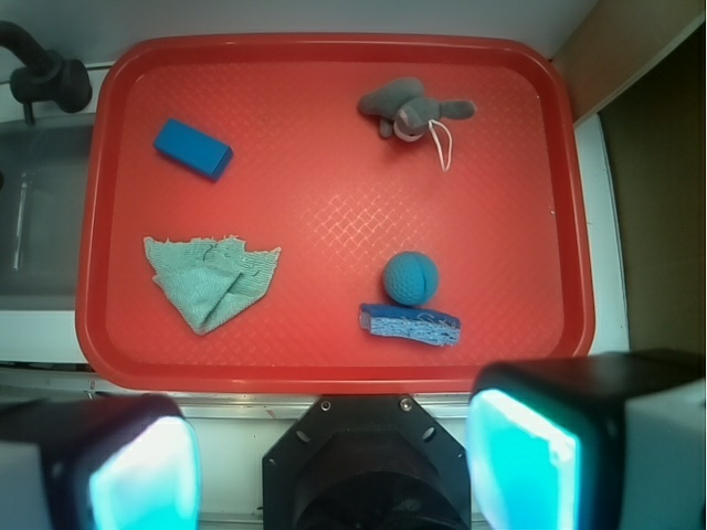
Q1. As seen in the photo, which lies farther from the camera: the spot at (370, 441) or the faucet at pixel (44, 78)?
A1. the faucet at pixel (44, 78)

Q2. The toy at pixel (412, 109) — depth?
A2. roughly 264 millimetres

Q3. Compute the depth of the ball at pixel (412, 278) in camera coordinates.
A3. roughly 259 millimetres

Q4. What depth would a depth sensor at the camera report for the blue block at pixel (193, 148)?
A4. roughly 290 millimetres

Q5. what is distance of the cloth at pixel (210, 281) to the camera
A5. roughly 273 millimetres

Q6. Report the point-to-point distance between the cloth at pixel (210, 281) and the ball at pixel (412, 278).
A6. roughly 149 millimetres

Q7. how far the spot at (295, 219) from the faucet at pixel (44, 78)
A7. roughly 241 millimetres

